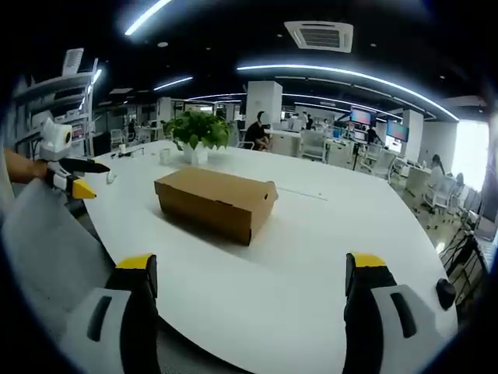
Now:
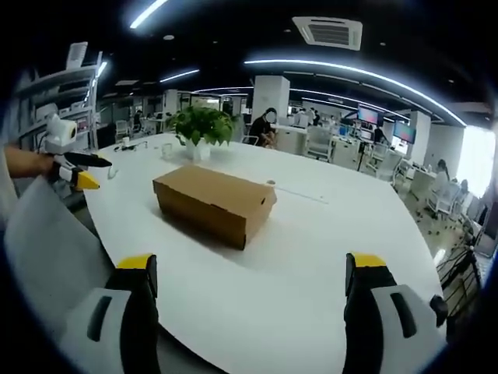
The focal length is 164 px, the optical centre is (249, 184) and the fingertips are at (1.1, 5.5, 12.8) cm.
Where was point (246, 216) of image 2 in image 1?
[251, 210]
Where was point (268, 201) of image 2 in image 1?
[270, 197]
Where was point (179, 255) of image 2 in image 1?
[181, 253]
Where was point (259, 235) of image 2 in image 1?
[262, 232]
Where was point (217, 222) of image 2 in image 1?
[221, 219]
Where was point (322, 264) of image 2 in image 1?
[326, 258]
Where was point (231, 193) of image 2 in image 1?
[234, 190]
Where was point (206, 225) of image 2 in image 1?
[210, 222]
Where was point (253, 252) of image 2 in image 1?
[258, 248]
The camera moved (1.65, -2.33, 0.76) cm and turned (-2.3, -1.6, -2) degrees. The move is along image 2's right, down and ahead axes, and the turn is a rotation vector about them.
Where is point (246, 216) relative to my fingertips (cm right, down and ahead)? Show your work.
In image 1: (251, 210)
Lens distortion: small
With the camera's turn undone = (251, 210) rotated by (2.3, 1.6, 2) degrees = (255, 203)
Disparity in y = 203 - 216 = -13 px
Pixels from centre = 203 - 184 = 19 px
Depth = (focal length * move down - pixels from centre * move ahead) / disparity = (164 * (-2.33) - 19 * 0.76) / (-13) = (-382.12 - 14.44) / (-13) = -396.56 / (-13) = 30.5 cm
Right of the camera ≈ -0.7 cm
Down from the camera ≈ 6.0 cm
Offset = (right, down, depth) - fingertips = (-0.7, 6.0, 30.5) - (1.1, 5.5, 12.8) = (-1.8, 0.5, 17.7) cm
Between the fingers? no
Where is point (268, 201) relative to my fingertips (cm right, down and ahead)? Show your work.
In image 1: (270, 197)
Lens distortion: small
With the camera's turn undone = (270, 197) rotated by (2.3, 1.6, 2) degrees = (274, 191)
Disparity in y = 191 - 201 = -10 px
Pixels from centre = 191 - 184 = 7 px
Depth = (focal length * move down - pixels from centre * move ahead) / disparity = (164 * (-2.33) - 7 * 0.76) / (-10) = (-382.12 - 5.32) / (-10) = -387.44 / (-10) = 38.7 cm
Right of the camera = (x - centre x) * depth / focal length = (268 - 249) * 38.7 / 164 = 4.5 cm
Down from the camera = (y - centre y) * depth / focal length = (201 - 184) * 38.7 / 164 = 4.0 cm
Offset = (right, down, depth) - fingertips = (4.5, 4.0, 38.7) - (1.1, 5.5, 12.8) = (3.4, -1.5, 25.9) cm
Between the fingers? no
